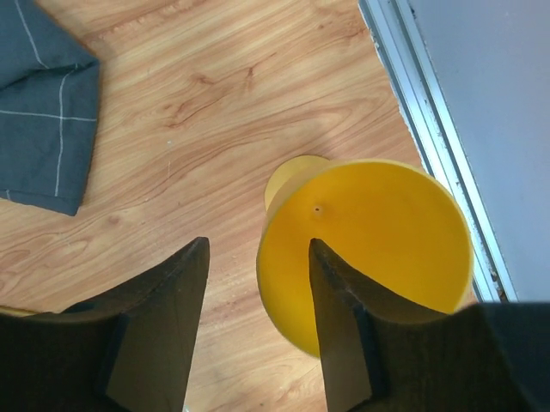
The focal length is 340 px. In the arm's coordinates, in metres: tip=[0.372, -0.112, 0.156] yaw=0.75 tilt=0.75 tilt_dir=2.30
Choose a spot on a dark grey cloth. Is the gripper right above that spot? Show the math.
Dark grey cloth: at (48, 75)
Going straight down, the gripper lands at: (258, 247)
Gap right in the image ~ -0.158 m
Gap up in the image ~ 0.102 m
Image right, in the arm's axes = (cos(yaw), sin(yaw)) = (cos(0.75), sin(0.75)) = (0.732, 0.682)
Image up, in the arm's axes = (-sin(yaw), cos(yaw)) = (-0.682, 0.732)
Move = gap right * image right + gap up * image up = -0.158 * (0.732, 0.682) + 0.102 * (-0.682, 0.732) = (-0.185, -0.033) m
New position = tip + move = (0.372, -0.112) + (-0.185, -0.033) = (0.187, -0.145) m
Length of the move = sqrt((-0.185)**2 + (-0.033)**2) = 0.188 m
Lined up (within 0.02 m)? 0.188 >= 0.02, so no
